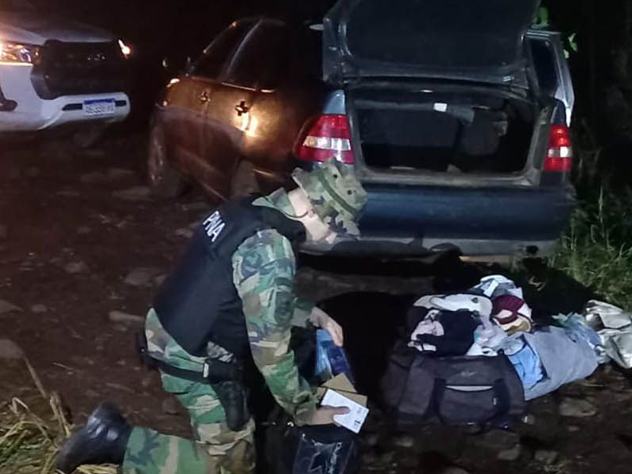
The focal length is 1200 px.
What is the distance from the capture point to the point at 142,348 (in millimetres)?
4307

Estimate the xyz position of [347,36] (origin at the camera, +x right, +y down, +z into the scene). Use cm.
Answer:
(16, -102, 609)

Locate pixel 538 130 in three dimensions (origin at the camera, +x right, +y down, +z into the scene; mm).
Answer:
(1124, -543, 6154)

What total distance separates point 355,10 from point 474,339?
1.84 metres

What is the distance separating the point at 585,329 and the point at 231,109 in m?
2.48

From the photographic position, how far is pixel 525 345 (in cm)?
520

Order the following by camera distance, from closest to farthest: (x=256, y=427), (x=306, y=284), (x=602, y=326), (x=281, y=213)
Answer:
(x=281, y=213) < (x=256, y=427) < (x=602, y=326) < (x=306, y=284)

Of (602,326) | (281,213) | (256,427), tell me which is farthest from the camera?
(602,326)

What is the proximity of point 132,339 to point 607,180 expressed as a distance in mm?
3855

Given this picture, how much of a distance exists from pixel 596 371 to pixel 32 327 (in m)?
2.68

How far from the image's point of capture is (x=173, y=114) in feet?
25.5

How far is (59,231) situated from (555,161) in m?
3.06

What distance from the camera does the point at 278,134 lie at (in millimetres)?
6302

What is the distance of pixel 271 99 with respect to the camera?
6.50m

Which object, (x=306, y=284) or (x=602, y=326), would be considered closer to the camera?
(x=602, y=326)

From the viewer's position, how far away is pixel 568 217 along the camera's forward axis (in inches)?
249

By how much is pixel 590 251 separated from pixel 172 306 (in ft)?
11.0

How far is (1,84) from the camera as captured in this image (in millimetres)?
8147

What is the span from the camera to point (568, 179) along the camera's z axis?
20.5ft

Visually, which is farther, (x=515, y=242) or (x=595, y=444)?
(x=515, y=242)

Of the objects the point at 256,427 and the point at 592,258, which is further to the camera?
the point at 592,258

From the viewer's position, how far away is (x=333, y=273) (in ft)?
22.8

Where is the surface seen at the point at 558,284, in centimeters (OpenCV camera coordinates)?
(132, 26, 666)
